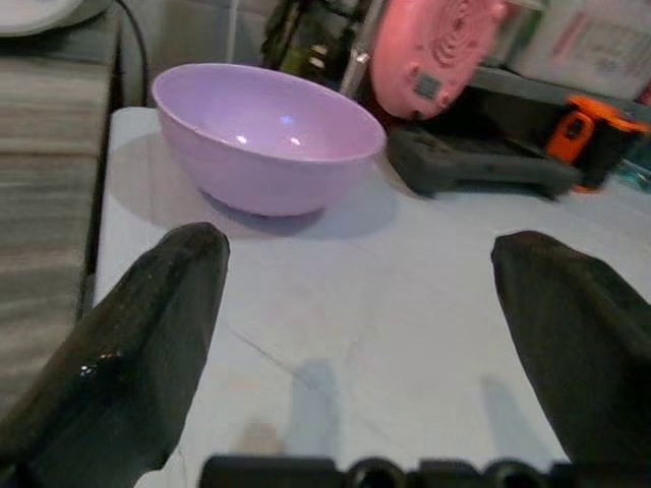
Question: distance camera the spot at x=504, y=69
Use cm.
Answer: 50 centimetres

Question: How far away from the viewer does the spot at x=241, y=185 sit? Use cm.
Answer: 23 centimetres

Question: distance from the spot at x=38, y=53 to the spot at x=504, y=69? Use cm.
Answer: 50 centimetres

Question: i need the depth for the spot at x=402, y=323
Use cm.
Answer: 23 centimetres

